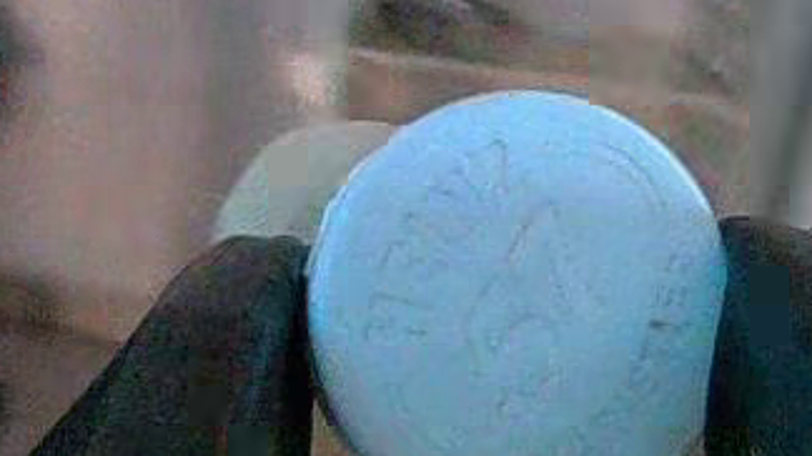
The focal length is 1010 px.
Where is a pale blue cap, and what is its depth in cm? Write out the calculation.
Pixel: (517, 309)
Endpoints: (309, 282), (715, 345)
Apparent span = sqrt((715 - 309)**2 + (345 - 282)**2) = 411 px
Real span ~ 3.7 cm
Distance from the camera = focal length * real span / apparent span = 1010 * 3.7 / 411 = 9.1 cm
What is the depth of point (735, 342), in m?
0.087
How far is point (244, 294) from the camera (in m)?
0.086
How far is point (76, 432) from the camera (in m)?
0.069
